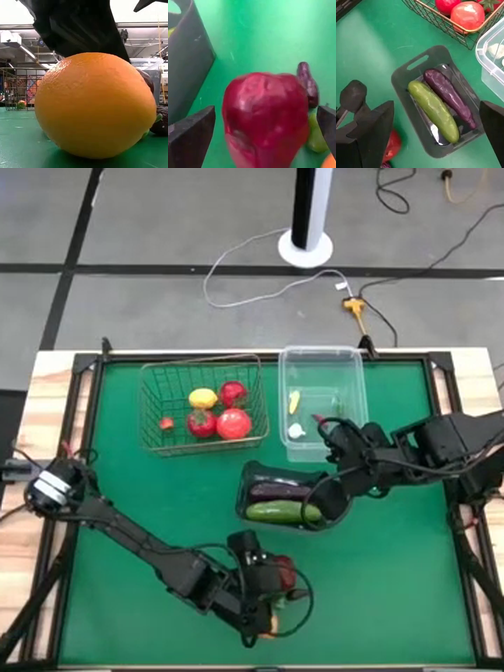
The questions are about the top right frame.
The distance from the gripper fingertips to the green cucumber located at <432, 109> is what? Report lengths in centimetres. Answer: 21.9 centimetres
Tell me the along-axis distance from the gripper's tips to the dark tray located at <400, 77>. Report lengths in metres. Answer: 0.235 metres
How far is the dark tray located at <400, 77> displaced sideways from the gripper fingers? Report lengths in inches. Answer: left: 2.8 inches
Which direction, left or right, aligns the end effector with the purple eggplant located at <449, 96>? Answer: right
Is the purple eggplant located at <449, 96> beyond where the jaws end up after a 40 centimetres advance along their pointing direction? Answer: no
